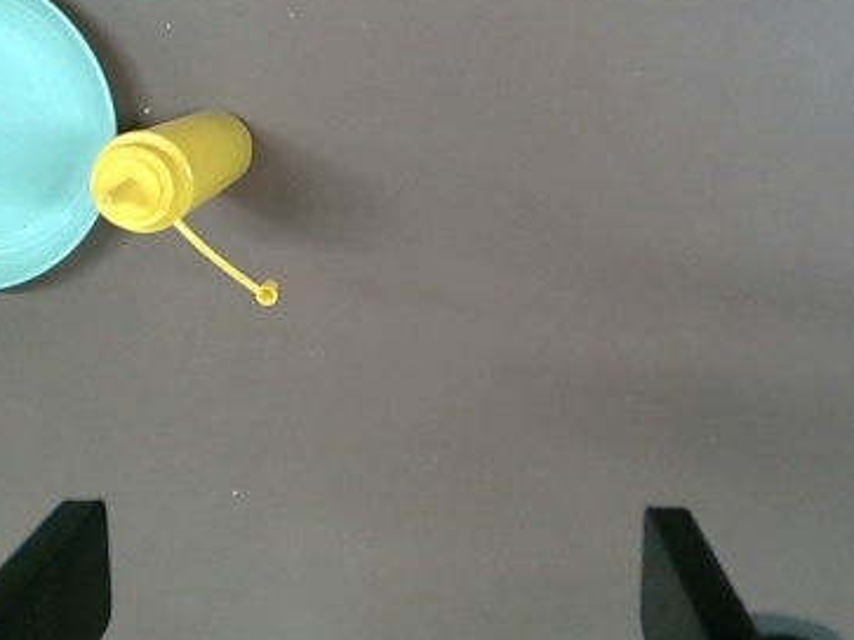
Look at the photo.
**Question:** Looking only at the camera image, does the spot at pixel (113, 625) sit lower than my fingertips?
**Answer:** yes

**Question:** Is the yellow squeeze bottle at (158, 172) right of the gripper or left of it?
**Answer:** left

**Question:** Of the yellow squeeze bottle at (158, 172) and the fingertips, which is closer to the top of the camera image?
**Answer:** the yellow squeeze bottle at (158, 172)

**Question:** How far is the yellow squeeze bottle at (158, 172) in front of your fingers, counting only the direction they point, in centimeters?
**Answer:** 25.1 centimeters

